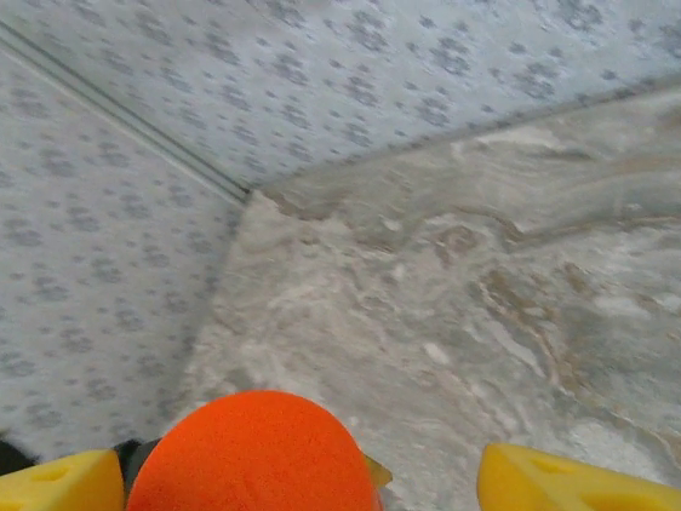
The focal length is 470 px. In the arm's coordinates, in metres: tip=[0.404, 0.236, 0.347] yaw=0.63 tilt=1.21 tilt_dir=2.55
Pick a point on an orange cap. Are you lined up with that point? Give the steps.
Orange cap: at (257, 491)
Spot straight below the gripper: (300, 470)
Offset right in the picture ~ -0.005 m
Offset up in the picture ~ -0.004 m
Picture right, in the arm's axes = (cos(yaw), sin(yaw)) = (cos(0.63), sin(0.63)) = (0.808, 0.589)
Picture up, in the arm's axes = (-sin(yaw), cos(yaw)) = (-0.589, 0.808)
Move = offset right * picture right + offset up * picture up = -0.005 * (0.808, 0.589) + (-0.004) * (-0.589, 0.808) = (-0.002, -0.006) m
New position = tip + move = (0.404, 0.236) + (-0.002, -0.006) = (0.402, 0.230) m
Length of the move = sqrt((-0.002)**2 + (-0.006)**2) = 0.006 m
Lined up (within 0.02 m)? 0.006 < 0.02, so yes
